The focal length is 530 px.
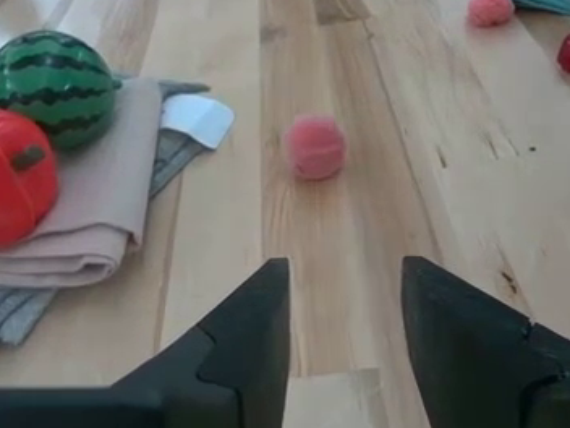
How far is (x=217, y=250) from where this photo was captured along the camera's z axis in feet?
0.824

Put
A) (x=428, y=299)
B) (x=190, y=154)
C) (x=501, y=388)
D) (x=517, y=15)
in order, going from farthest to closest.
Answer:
(x=517, y=15) > (x=190, y=154) > (x=428, y=299) > (x=501, y=388)

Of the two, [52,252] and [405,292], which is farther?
[52,252]

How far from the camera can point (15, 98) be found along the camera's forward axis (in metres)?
0.243

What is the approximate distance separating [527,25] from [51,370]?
335 mm

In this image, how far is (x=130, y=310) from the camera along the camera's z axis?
0.777 ft

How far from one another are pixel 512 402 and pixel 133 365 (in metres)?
0.183

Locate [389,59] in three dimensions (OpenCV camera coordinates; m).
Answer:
(0.067, -0.100, 0.332)

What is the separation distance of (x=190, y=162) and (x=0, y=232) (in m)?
0.106

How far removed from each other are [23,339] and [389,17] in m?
0.303

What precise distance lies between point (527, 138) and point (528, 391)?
9.22 inches

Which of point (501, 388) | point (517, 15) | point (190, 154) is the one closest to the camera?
point (501, 388)

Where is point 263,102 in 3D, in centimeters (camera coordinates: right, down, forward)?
(-1.4, -6.9, 32.5)

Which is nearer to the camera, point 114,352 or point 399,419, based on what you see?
point 399,419

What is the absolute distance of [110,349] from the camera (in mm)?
225

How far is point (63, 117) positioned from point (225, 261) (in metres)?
0.104

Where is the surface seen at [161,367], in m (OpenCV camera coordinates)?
(-0.015, 0.018, 0.064)

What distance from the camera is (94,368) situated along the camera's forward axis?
220mm

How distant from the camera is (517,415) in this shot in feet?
0.205

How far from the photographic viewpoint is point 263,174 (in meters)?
0.281

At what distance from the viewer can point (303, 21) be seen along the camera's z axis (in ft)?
1.258

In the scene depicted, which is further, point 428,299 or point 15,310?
point 15,310

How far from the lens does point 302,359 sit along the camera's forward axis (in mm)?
207
